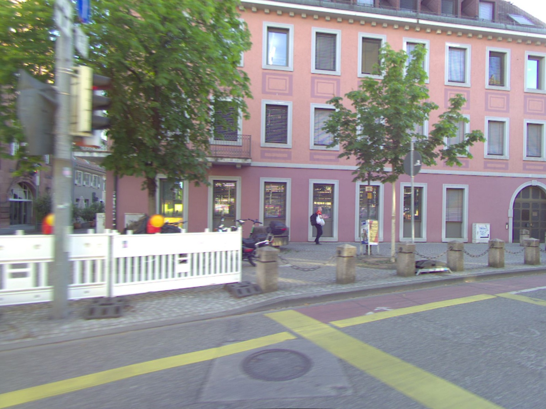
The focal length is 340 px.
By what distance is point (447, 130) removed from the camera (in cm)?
860

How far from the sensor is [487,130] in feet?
58.0

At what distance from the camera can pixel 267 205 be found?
16.4 m

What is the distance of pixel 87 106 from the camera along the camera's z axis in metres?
4.72

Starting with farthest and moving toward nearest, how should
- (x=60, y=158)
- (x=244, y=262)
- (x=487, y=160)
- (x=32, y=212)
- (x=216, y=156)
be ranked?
1. (x=32, y=212)
2. (x=487, y=160)
3. (x=216, y=156)
4. (x=244, y=262)
5. (x=60, y=158)

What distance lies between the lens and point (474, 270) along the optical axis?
779cm

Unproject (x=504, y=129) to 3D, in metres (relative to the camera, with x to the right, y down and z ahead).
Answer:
(12.73, -3.96, 17.60)

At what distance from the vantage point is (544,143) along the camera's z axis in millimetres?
17722

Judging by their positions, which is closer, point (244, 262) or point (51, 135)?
point (51, 135)

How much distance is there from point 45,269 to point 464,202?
1806 cm

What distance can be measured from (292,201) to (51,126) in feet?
40.6

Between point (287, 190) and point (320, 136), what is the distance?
3.10 metres

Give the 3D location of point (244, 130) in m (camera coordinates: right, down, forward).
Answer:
(-1.35, -3.38, 16.15)

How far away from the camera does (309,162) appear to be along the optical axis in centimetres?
1639

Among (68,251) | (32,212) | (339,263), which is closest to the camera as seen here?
(68,251)

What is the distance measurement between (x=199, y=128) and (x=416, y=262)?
6.53 m

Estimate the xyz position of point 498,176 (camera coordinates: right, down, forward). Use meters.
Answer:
(12.28, -1.50, 17.50)

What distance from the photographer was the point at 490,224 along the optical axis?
687 inches

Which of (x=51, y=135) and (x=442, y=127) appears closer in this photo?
(x=51, y=135)

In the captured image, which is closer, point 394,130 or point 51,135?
point 51,135

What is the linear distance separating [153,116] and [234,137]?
7270 millimetres

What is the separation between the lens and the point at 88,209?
31649mm

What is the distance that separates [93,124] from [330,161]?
12.9 metres
